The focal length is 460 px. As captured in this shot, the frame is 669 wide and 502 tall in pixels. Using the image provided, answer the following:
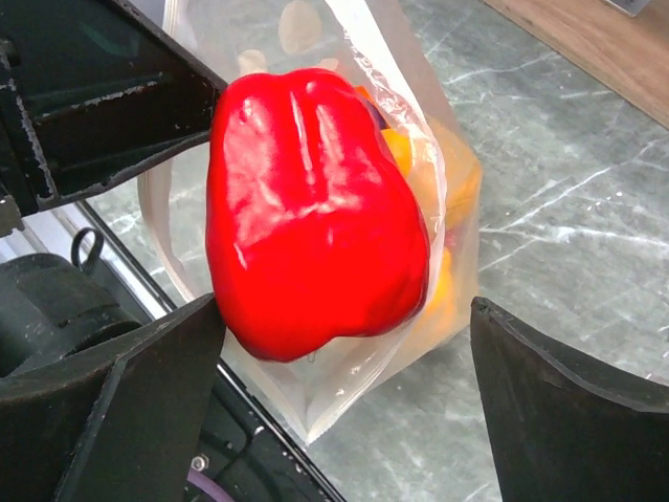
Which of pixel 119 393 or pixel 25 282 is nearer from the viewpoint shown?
pixel 119 393

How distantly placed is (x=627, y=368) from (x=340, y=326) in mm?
297

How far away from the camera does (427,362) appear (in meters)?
0.337

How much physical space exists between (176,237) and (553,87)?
35.7 cm

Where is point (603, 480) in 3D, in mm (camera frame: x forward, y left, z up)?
(64, -39, -34)

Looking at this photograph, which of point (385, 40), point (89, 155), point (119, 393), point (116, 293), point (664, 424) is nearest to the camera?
point (664, 424)

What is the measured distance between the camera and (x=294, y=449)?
0.328 metres

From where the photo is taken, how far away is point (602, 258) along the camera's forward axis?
1.135ft

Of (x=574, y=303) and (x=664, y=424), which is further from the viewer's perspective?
(x=574, y=303)

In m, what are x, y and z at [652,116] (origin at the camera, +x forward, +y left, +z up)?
(0.374, -0.276, 0.116)

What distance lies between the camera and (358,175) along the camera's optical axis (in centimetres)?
12.3

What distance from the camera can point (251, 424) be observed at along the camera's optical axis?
13.18 inches

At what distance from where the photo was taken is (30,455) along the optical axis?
0.066 meters

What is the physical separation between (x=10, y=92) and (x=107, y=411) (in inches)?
3.00

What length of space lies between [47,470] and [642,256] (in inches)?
15.64

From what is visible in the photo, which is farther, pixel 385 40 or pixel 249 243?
pixel 385 40

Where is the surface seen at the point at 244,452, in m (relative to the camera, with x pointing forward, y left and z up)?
(0.329, 0.064, -0.144)

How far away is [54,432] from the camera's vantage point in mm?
71

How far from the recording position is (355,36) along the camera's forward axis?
164 millimetres

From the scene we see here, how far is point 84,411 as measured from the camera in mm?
78

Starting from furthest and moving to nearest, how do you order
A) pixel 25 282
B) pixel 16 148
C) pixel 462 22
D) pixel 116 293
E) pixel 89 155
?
pixel 462 22
pixel 116 293
pixel 25 282
pixel 89 155
pixel 16 148

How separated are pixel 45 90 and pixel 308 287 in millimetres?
87

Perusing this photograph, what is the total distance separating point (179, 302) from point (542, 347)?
1.070ft
